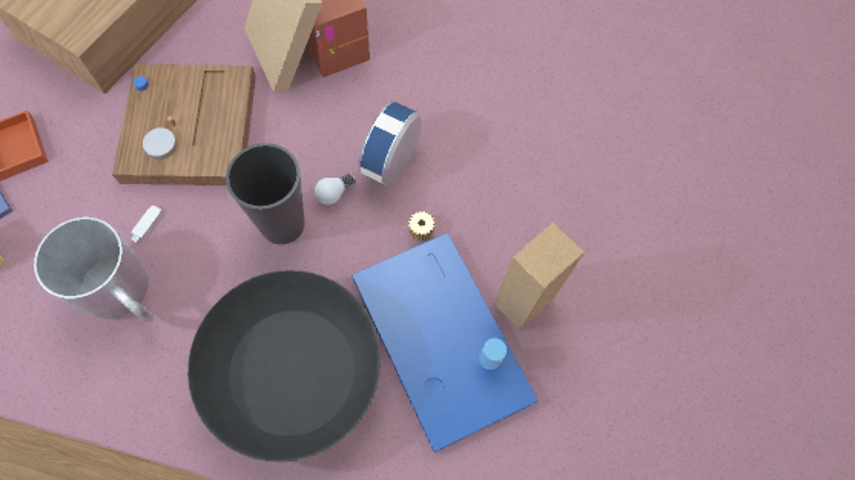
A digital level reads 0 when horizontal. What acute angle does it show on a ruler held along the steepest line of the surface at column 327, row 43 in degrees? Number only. 90
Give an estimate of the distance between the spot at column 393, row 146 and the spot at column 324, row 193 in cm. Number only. 9.5
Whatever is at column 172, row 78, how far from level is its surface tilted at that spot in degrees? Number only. 0
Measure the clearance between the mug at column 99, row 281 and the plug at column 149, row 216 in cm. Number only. 1.5
